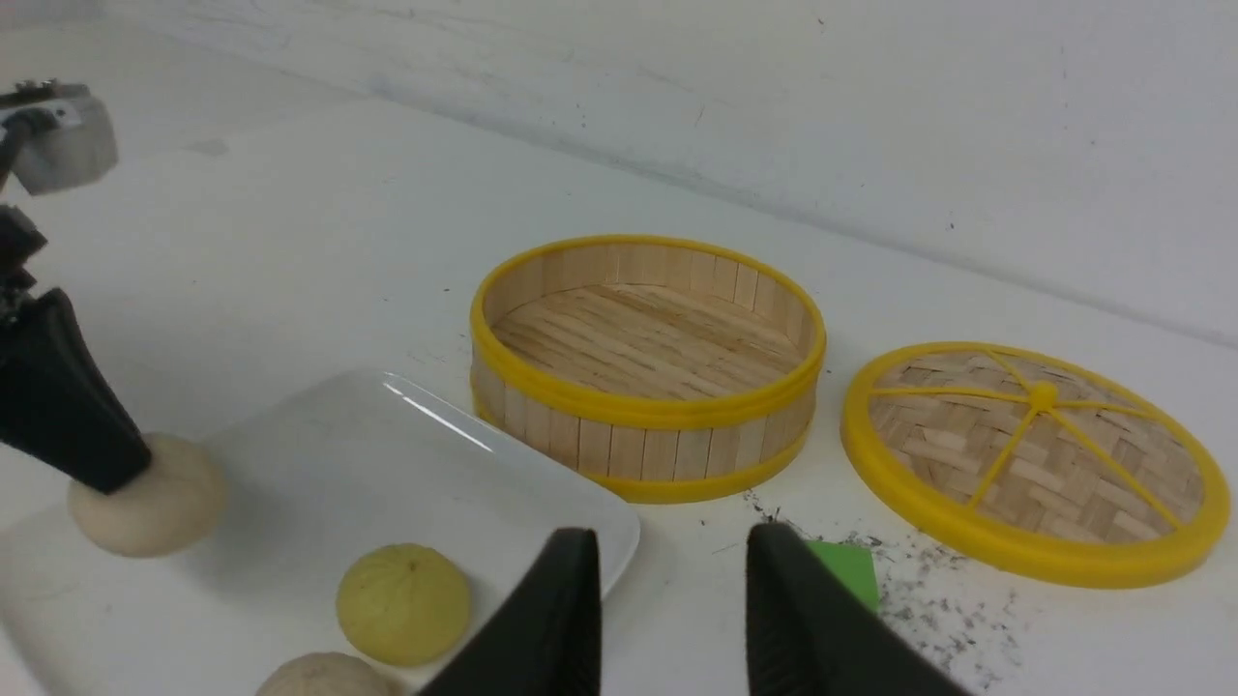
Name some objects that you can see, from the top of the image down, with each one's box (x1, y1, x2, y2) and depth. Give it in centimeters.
round bamboo steamer basket: [470, 235, 826, 503]; 55.7 cm
woven bamboo steamer lid: [841, 343, 1229, 588]; 49.6 cm
white tray: [0, 372, 639, 696]; 48.9 cm
yellow round dumpling: [337, 544, 471, 667]; 36.2 cm

